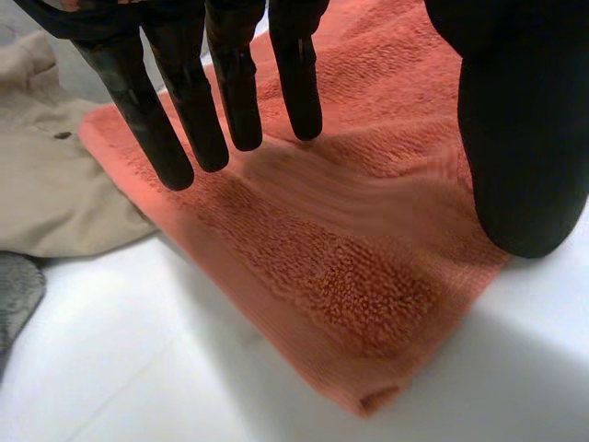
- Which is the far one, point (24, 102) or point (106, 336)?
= point (24, 102)
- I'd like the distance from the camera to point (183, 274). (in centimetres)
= 17.1
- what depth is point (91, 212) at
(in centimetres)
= 22.6
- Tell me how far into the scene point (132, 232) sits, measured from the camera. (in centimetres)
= 20.9
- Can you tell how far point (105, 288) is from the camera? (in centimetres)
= 19.3
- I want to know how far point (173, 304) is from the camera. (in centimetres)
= 15.9
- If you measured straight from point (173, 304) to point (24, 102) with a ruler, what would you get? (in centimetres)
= 32.7
